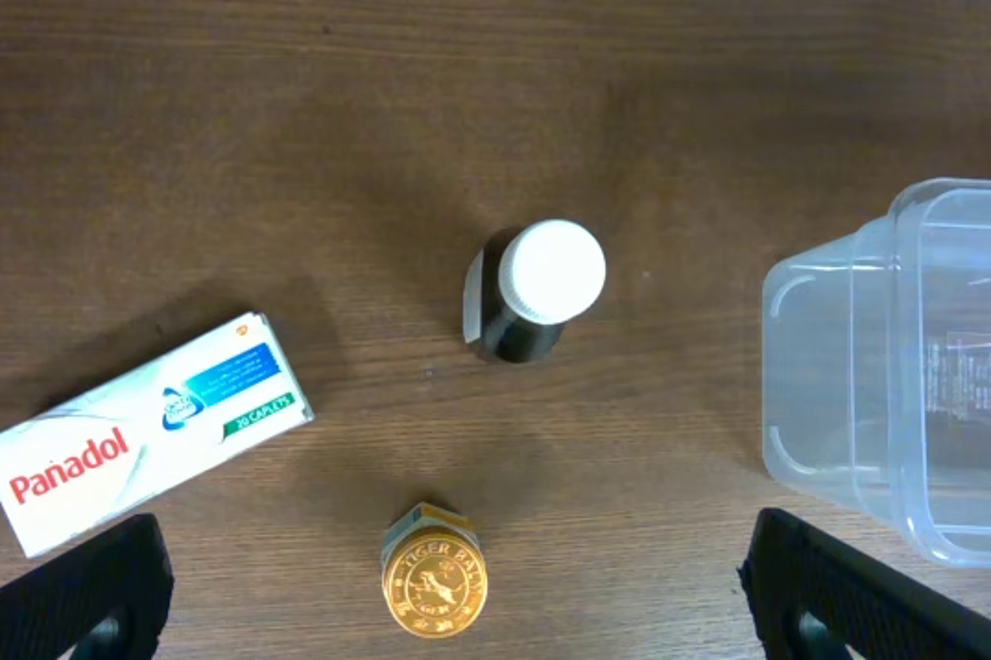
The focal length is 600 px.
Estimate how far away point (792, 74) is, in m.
0.318
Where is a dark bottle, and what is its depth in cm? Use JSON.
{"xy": [537, 268], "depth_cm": 17.8}
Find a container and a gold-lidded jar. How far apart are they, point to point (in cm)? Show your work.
Container: at (907, 353), depth: about 20.8 cm
Gold-lidded jar: at (430, 559), depth: about 22.5 cm
Difference across the image: about 18.5 cm
Depth difference = 22.5 - 20.8 = 1.7 cm
Straight-line distance = sqrt(difference across the image^2 + depth difference^2) = sqrt(18.5^2 + 1.7^2) = 18.6 cm
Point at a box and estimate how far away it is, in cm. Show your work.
Pixel: (78, 463)
Edge pixels: (2, 502), (287, 363)
Span in the image = sqrt((287 - 2)^2 + (502 - 363)^2) = 317 px
Physical span: about 12.3 cm
Depth = focal length * physical span / span in the image = 600 * 12.3 / 317 = 23.3 cm
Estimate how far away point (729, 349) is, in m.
0.300
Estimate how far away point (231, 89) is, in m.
0.285
